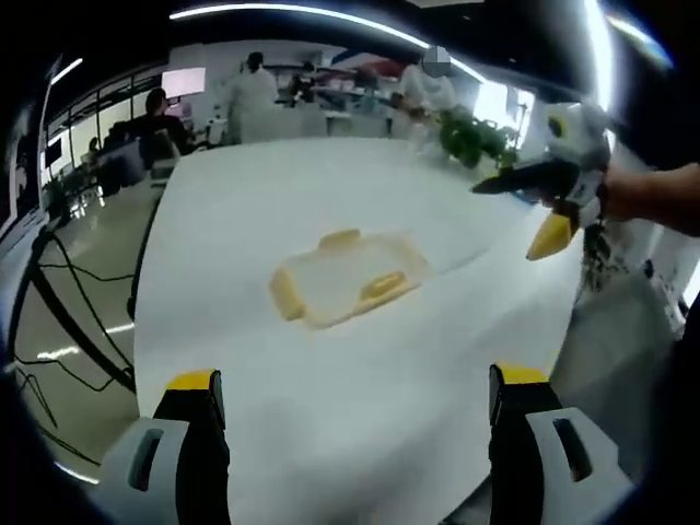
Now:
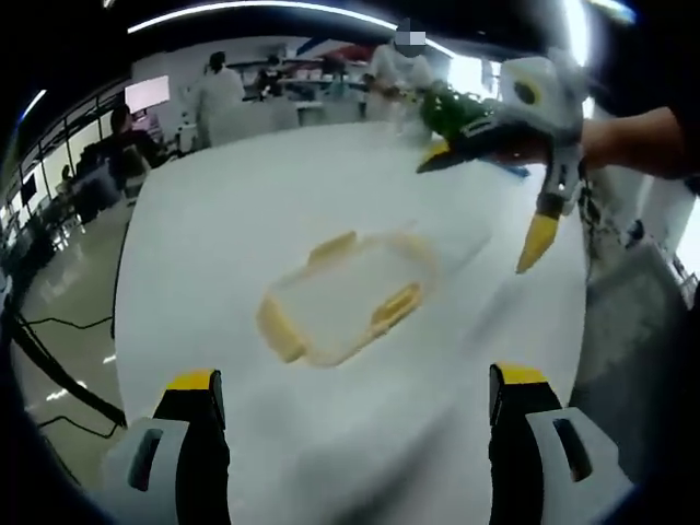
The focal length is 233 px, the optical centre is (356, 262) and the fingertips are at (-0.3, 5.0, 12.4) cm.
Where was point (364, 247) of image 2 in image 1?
[367, 244]
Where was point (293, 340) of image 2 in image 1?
[295, 302]
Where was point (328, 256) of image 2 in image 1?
[336, 245]
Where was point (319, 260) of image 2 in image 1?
[328, 247]
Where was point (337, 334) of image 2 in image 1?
[332, 303]
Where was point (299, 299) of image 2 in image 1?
[306, 273]
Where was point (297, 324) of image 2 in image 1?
[301, 291]
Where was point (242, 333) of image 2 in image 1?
[253, 297]
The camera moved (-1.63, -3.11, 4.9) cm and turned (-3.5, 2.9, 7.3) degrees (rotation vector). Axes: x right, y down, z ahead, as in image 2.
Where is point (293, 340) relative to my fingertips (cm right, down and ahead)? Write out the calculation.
In image 1: (295, 302)
Lens distortion: too large to triangulate
Depth ≈ 19.1 cm
Right of the camera ≈ -5.5 cm
Down from the camera ≈ 6.9 cm
Offset = (right, down, depth) - fingertips = (-5.5, 6.9, 19.1) - (-0.3, 5.0, 12.4) = (-5.2, 1.9, 6.7) cm
Between the fingers? no
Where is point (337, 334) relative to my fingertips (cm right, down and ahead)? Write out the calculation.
In image 1: (332, 303)
Lens distortion: small
With the camera's turn undone = (332, 303) rotated by (3.5, -2.9, -7.3) degrees = (325, 292)
Disparity in y = 292 - 334 = -42 px
Pixels from centre = 292 - 262 = 30 px
Depth = (focal length × move down - pixels from centre × move ahead) / disparity = (233 × (-3.11) - 30 × 4.9) / (-42) = (-724.63 - 147) / (-42) = -871.63 / (-42) = 20.8 cm
Right of the camera ≈ -1.8 cm
Down from the camera ≈ 6.6 cm
Offset = (right, down, depth) - fingertips = (-1.8, 6.6, 20.8) - (-0.3, 5.0, 12.4) = (-1.5, 1.6, 8.4) cm
Between the fingers? no
